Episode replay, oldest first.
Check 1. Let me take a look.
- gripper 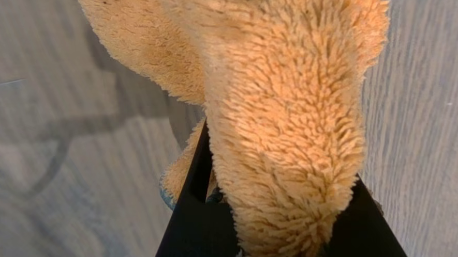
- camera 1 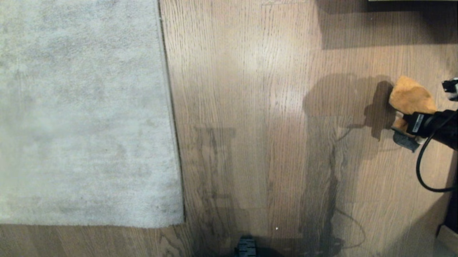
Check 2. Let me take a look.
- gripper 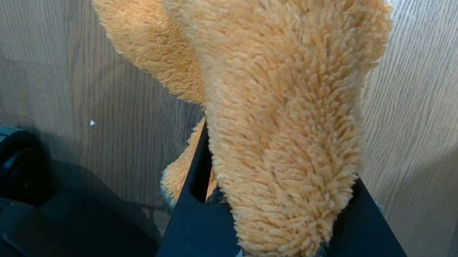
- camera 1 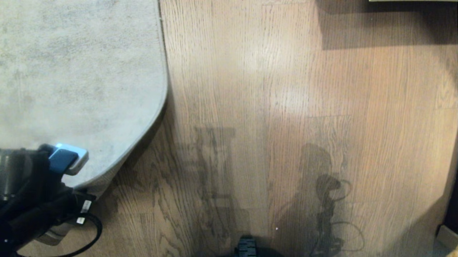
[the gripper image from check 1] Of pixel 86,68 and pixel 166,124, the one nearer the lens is pixel 86,68.
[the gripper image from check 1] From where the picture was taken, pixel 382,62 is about 0.193m away.
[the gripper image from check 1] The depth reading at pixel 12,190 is 0.219m.
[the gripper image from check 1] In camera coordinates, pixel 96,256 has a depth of 0.268m.
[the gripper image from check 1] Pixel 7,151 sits 0.202m from the camera.
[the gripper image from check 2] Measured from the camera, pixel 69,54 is 0.453m away.
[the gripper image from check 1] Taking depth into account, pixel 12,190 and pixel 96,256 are 0.086m apart.
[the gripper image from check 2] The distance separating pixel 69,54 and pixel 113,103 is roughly 0.089m.
